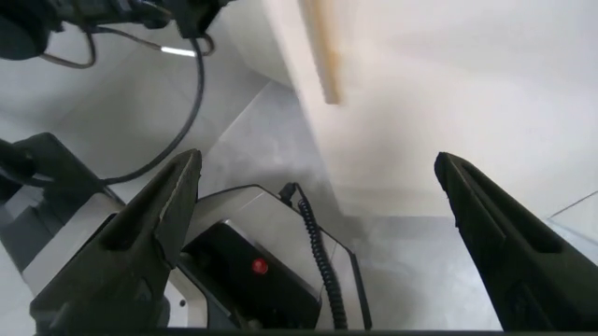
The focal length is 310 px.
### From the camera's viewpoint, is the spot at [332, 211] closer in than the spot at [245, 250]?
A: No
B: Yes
A

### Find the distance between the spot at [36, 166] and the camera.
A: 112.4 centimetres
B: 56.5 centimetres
B

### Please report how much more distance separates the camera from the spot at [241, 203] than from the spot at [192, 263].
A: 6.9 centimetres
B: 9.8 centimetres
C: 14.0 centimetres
B

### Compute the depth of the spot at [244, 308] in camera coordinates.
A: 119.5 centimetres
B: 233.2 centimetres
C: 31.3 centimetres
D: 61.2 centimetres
D

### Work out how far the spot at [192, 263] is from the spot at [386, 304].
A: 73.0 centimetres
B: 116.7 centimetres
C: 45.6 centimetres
C

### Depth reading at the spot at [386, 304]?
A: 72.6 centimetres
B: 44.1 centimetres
A

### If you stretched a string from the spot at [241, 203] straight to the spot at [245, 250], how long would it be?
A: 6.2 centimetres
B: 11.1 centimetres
B

